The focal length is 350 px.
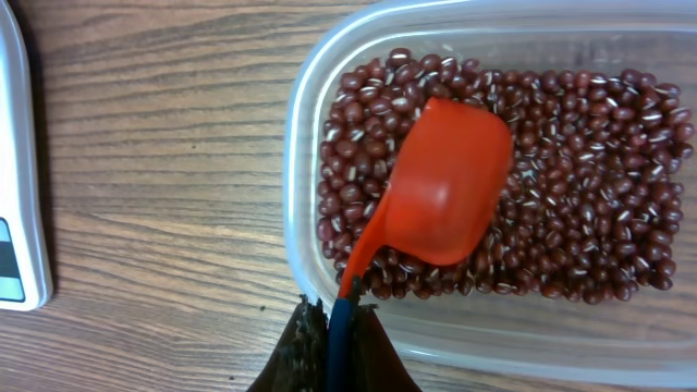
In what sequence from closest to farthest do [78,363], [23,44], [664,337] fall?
1. [664,337]
2. [23,44]
3. [78,363]

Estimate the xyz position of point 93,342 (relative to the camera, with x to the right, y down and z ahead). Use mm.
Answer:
(-167, 98, 231)

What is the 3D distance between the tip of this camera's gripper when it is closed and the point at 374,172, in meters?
0.07

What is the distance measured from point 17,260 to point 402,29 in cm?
25.8

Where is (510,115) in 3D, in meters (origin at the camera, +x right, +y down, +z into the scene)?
(0.066, -0.032, 0.142)

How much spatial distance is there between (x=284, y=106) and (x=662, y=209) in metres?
0.17

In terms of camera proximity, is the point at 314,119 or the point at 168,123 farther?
the point at 168,123

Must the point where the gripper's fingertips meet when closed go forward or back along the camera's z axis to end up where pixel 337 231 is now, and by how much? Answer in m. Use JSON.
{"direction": "forward", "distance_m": 0.055}

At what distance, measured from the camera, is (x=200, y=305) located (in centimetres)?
21.4

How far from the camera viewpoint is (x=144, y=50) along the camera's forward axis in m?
0.20

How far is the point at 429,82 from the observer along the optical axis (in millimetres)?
142

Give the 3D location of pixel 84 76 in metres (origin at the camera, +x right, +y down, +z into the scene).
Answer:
(-0.158, -0.071, 0.211)

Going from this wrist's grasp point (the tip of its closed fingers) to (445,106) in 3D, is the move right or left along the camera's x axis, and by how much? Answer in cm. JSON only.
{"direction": "right", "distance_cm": 3.7}

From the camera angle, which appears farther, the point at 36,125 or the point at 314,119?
the point at 36,125

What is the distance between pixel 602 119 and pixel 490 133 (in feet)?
0.17

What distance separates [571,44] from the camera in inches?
6.47

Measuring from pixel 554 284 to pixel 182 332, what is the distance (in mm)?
207

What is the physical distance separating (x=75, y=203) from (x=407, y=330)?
0.715 feet

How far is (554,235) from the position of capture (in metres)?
0.14

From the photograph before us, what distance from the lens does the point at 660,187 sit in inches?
5.30

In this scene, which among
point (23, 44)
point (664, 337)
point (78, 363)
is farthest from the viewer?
point (78, 363)

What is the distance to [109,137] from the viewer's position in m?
0.21

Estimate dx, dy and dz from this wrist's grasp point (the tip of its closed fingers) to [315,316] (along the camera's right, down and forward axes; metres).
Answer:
(-0.007, -0.007, -0.014)

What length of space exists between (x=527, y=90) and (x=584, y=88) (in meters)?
0.02

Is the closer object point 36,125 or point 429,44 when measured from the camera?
point 429,44

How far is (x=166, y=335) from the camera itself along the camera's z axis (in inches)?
8.69

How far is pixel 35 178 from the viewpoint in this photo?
0.697ft
